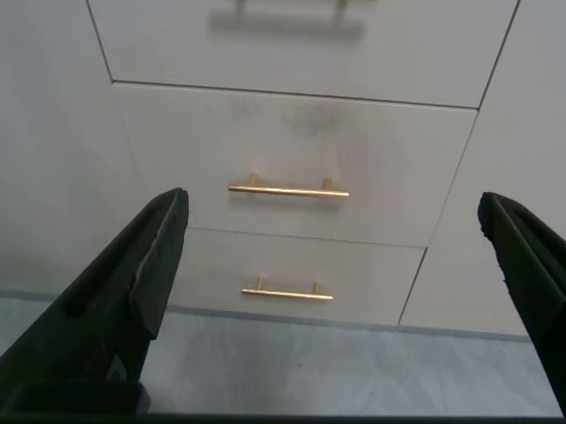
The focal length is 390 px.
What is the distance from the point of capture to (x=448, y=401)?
2.257 ft

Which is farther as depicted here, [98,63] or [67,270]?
[67,270]

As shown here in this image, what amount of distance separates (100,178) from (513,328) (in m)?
0.72

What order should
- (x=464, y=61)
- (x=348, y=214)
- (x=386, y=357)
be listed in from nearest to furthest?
(x=464, y=61)
(x=348, y=214)
(x=386, y=357)

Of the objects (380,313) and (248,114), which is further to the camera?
(380,313)

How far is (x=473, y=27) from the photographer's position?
0.34m

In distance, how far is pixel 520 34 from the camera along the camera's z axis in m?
0.34

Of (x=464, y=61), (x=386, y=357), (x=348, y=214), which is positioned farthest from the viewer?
(x=386, y=357)

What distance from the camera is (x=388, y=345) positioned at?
0.76m

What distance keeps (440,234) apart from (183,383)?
0.51m

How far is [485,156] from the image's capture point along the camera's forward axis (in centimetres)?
43.2

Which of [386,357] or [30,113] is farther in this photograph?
[386,357]

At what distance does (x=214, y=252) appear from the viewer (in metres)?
0.58

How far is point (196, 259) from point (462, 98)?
0.43 meters

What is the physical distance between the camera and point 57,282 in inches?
27.09

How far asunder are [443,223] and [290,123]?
250 millimetres

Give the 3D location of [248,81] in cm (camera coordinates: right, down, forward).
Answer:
(-3.4, -13.2, 39.7)

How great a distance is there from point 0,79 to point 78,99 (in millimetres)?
80

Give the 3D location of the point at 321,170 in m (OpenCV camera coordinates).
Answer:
(0.047, -0.050, 0.463)

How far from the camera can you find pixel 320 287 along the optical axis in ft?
2.05

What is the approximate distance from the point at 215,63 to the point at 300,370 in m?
0.56

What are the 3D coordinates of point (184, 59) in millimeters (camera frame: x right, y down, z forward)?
(-96, -151, 390)

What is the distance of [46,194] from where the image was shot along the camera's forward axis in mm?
542
